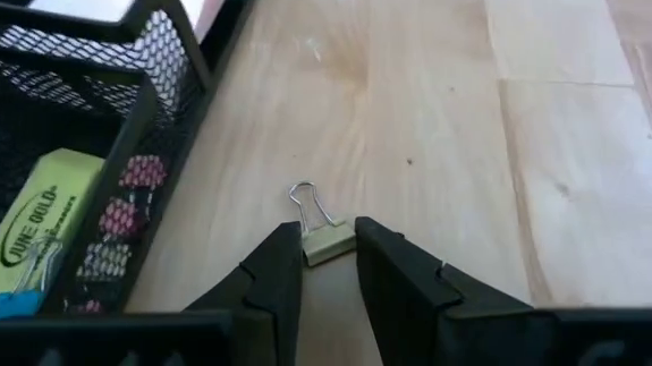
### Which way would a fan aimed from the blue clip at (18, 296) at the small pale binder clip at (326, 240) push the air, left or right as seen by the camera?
right

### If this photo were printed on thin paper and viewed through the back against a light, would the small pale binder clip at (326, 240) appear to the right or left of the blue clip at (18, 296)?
left

